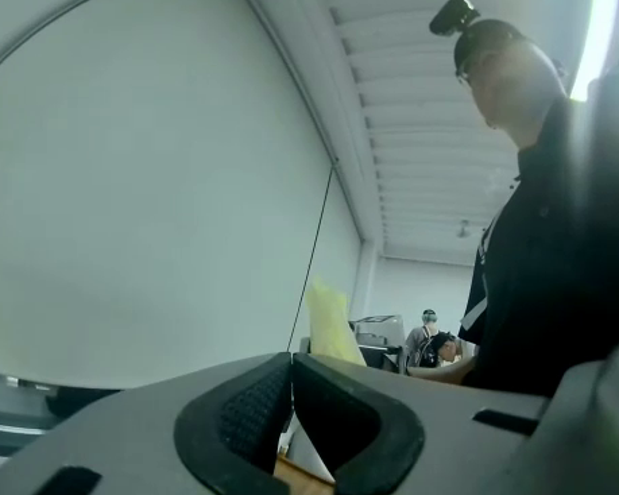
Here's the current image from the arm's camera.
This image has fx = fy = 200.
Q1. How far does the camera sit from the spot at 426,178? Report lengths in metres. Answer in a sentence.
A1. The spot at 426,178 has a depth from the camera of 2.155m.

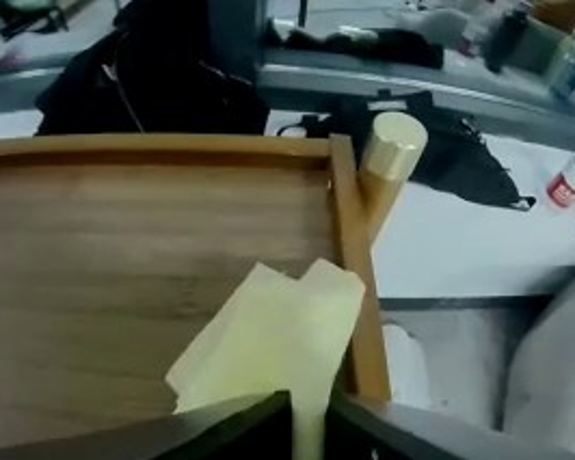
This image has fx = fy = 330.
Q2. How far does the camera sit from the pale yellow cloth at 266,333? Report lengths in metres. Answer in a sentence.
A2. The pale yellow cloth at 266,333 has a depth from the camera of 0.123m.

